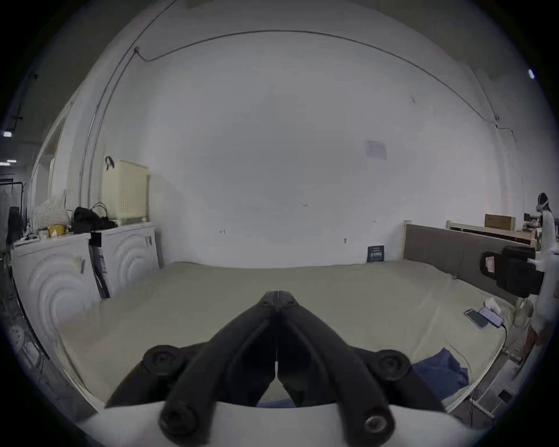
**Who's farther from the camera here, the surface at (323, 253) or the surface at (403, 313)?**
The surface at (323, 253)

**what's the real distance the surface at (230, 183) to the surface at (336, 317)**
1.114 m

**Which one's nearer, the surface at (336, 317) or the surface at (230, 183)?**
The surface at (336, 317)

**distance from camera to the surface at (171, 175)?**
1.196 m

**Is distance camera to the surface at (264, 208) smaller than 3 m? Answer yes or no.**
Yes

